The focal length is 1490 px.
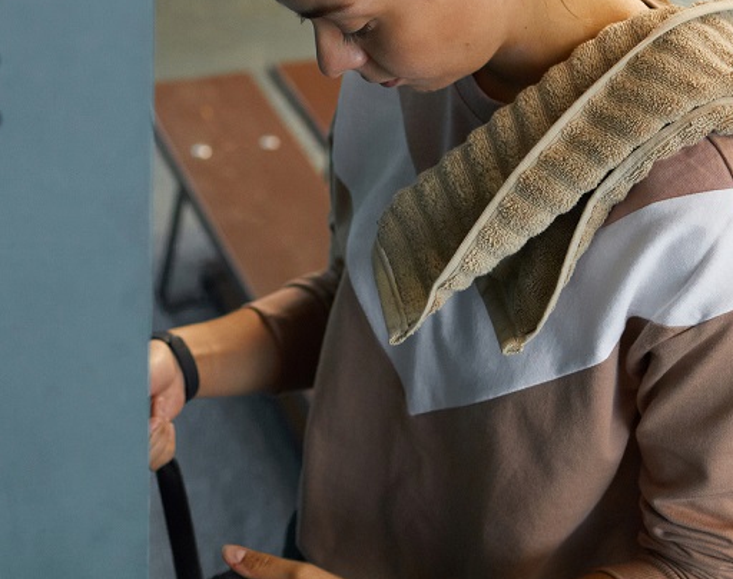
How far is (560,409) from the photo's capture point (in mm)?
1103

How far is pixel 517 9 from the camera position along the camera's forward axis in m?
1.10

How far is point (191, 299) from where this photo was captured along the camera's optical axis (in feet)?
11.0

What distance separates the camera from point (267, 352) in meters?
1.40

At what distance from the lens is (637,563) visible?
111 cm

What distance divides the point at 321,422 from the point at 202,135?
6.26 feet

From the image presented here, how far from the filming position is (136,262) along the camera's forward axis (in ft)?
2.08

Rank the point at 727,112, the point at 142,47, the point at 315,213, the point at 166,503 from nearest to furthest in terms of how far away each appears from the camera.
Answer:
the point at 142,47 → the point at 727,112 → the point at 166,503 → the point at 315,213

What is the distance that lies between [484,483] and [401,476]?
129 millimetres

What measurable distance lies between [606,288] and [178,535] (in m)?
0.43

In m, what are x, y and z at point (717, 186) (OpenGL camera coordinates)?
(0.23, 0.07, -0.99)

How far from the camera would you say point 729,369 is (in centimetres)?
99

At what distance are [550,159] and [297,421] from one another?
1.60 metres

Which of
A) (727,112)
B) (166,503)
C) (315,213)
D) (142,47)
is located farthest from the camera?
(315,213)

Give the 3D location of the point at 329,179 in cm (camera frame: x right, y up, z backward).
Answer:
(-3, 10, -139)

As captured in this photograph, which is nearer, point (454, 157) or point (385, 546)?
point (454, 157)

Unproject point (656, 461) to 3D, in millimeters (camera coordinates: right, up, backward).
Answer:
(201, -119, -1061)

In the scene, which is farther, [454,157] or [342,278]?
[342,278]

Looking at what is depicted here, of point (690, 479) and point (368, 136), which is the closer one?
point (690, 479)

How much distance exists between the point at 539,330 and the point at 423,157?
9.0 inches

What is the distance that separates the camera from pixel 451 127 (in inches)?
47.5

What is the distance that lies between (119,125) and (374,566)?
0.82 m

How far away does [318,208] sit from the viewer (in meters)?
2.87
